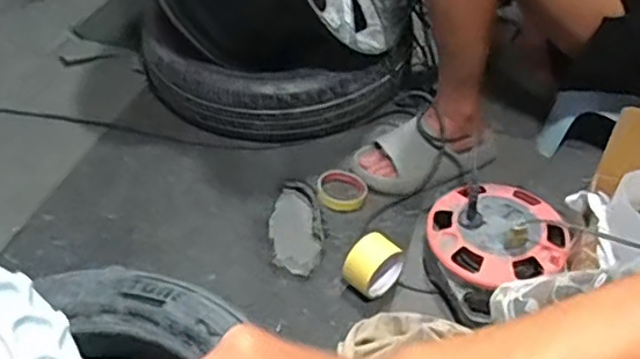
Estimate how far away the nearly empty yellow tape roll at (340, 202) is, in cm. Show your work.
Endpoints: (317, 190), (368, 190)
Actual span ≈ 8.8 cm
Apparent span = 368 − 317 = 51 px
Focal length ≈ 670 px
Distance = focal length × actual span ÷ apparent span = 670 × 8.8 ÷ 51 = 115.6 cm
